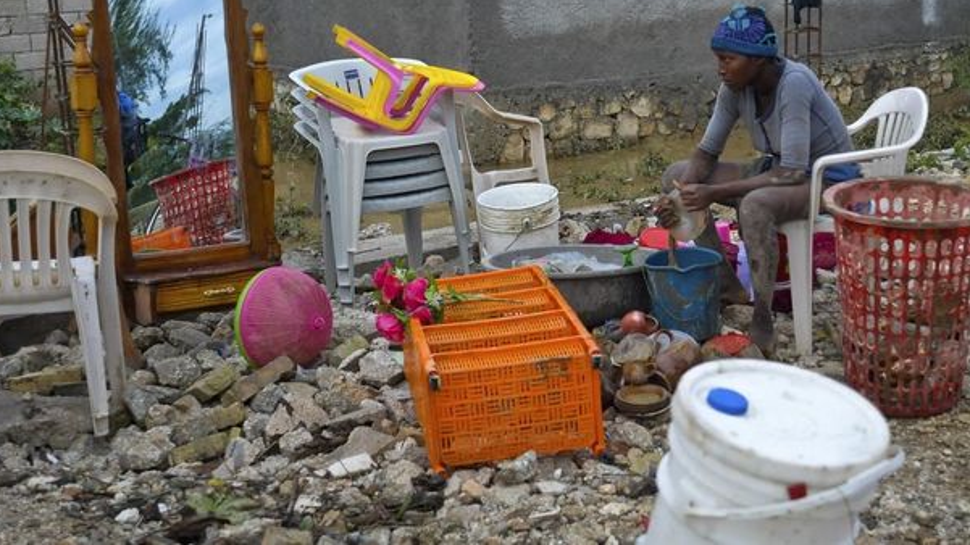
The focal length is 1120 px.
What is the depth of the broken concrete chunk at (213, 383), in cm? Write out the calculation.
Endpoints: (194, 398), (237, 366)
Actual size ≈ 20.1 cm
Size in the image = √((237 - 194)² + (398 - 366)²) = 54 px
Depth = focal length · actual size / size in the image = 1120 · 20.1 / 54 = 416.9 cm
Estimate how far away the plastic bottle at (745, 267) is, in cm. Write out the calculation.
Endpoints: (739, 239), (749, 301)
Actual size ≈ 27.4 cm
Size in the image = √((749 - 739)² + (301 - 239)²) = 63 px
Depth = focal length · actual size / size in the image = 1120 · 27.4 / 63 = 487.1 cm
